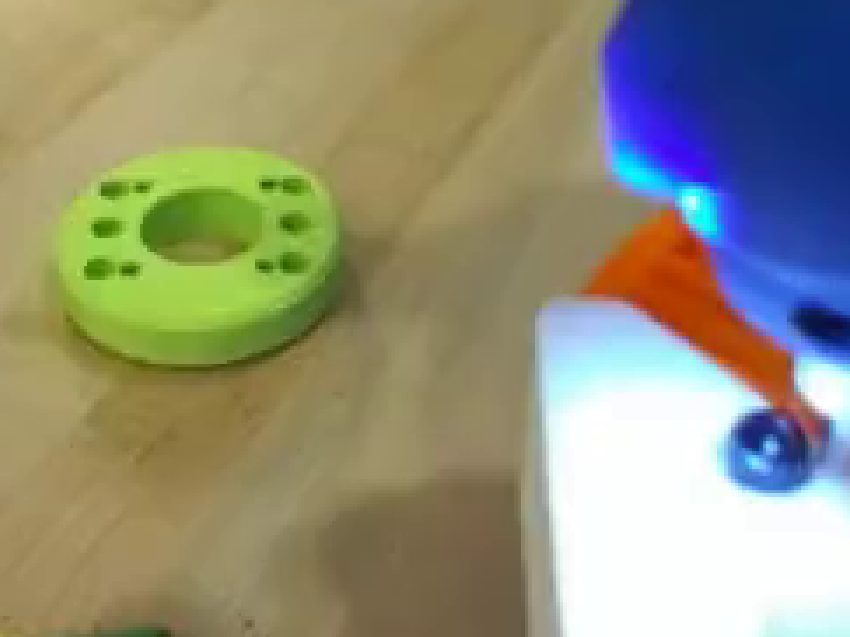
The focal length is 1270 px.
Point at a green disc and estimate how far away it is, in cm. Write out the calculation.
Position in the image: (201, 253)
Opposite edges: (57, 257), (341, 257)
Size in the image = 341 − 57 = 284 px
Real size ≈ 8.5 cm
Depth = focal length × real size ÷ size in the image = 1270 × 8.5 ÷ 284 = 38.0 cm
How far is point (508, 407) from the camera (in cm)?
37.3
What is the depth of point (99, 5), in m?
0.541
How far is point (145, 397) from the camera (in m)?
0.367
